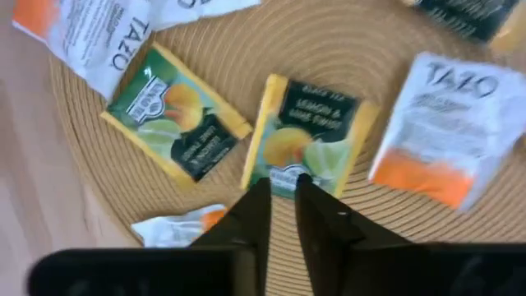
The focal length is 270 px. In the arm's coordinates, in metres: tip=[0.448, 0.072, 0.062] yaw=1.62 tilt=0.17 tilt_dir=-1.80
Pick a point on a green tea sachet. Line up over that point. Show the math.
Green tea sachet: at (315, 122)
Going straight down, the gripper lands at: (295, 145)
Error right in the image ~ 0.011 m
Error up in the image ~ 0.015 m
Image right, in the arm's axes = (cos(yaw), sin(yaw)) = (cos(1.62), sin(1.62)) = (-0.049, 0.999)
Image up, in the arm's axes = (-sin(yaw), cos(yaw)) = (-0.999, -0.049)
Move = error right * image right + error up * image up = 0.011 * (-0.049, 0.999) + 0.015 * (-0.999, -0.049) = (-0.016, 0.010) m
Target = tip + move = (0.448, 0.072) + (-0.016, 0.010) = (0.432, 0.082) m
Distance to move = sqrt((-0.016)**2 + 0.010**2) = 0.019 m
Lined up before the move (within 0.02 m)? 0.019 < 0.02, so yes
